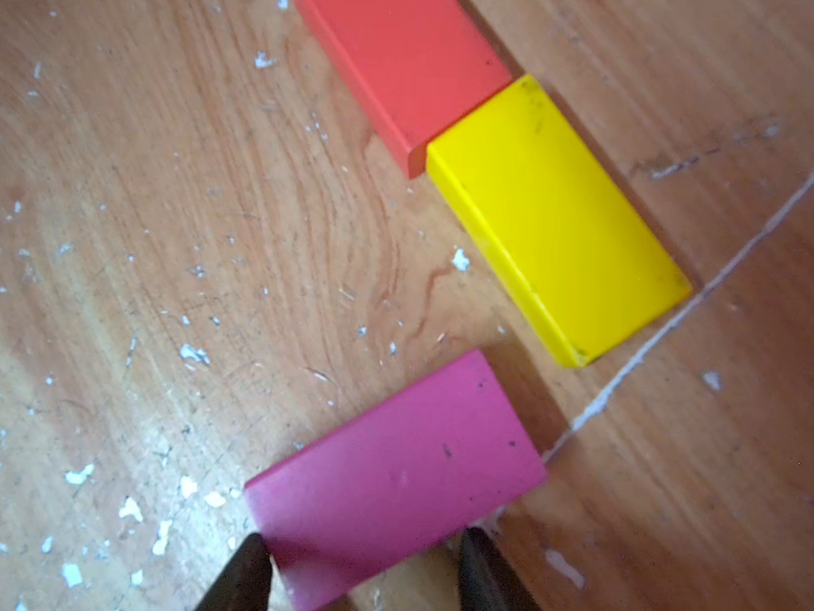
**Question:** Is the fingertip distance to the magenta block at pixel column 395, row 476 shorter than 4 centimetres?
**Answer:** yep

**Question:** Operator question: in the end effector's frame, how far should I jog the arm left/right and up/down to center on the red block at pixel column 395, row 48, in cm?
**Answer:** right: 0.6 centimetres / up: 9.9 centimetres

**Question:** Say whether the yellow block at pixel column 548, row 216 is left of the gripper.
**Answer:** nope

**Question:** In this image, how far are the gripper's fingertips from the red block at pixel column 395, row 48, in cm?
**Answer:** 11.6 centimetres

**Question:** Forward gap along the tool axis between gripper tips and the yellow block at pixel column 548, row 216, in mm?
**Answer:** 32 millimetres

